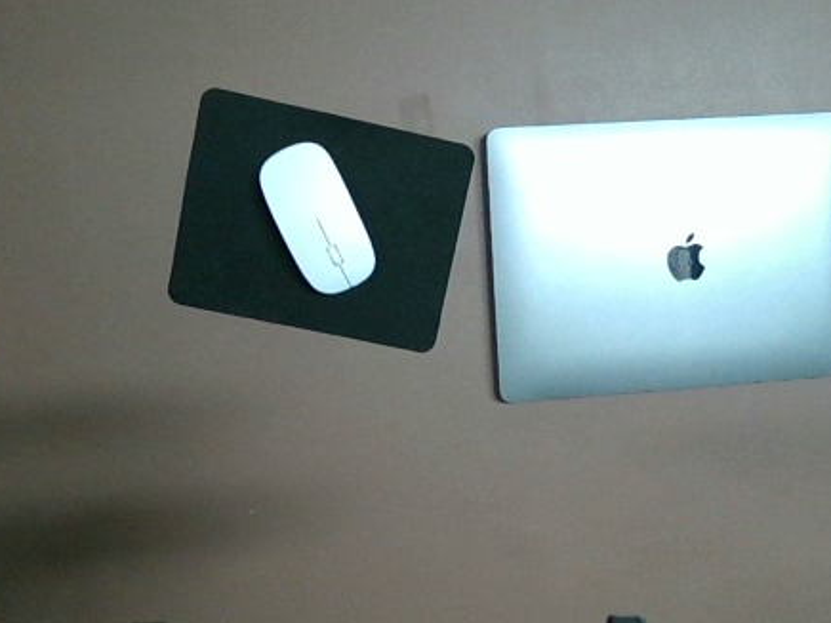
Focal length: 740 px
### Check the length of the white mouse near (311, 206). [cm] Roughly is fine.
Around 11 cm.

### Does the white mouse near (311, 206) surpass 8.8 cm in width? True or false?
False.

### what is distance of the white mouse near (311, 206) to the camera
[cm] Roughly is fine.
Around 54 cm.

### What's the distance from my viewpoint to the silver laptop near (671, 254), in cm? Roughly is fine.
Around 58 cm.

